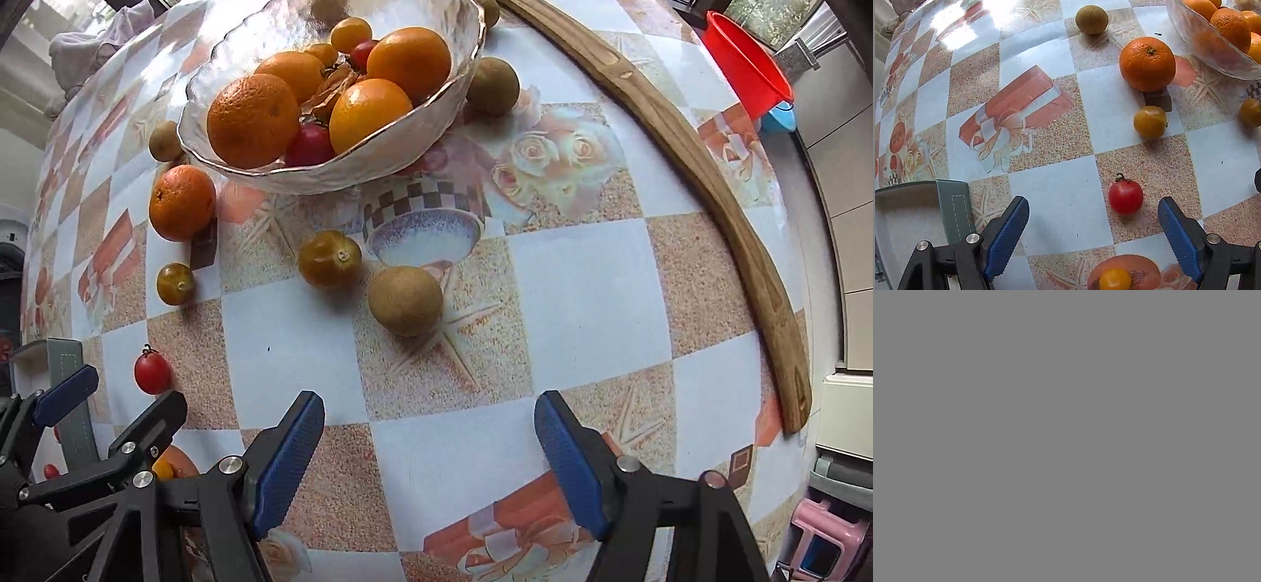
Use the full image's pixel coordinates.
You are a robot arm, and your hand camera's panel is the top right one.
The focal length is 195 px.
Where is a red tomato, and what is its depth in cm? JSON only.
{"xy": [1125, 195], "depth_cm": 10.8}
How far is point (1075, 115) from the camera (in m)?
0.136
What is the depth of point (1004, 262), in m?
0.071
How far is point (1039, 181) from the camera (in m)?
0.131
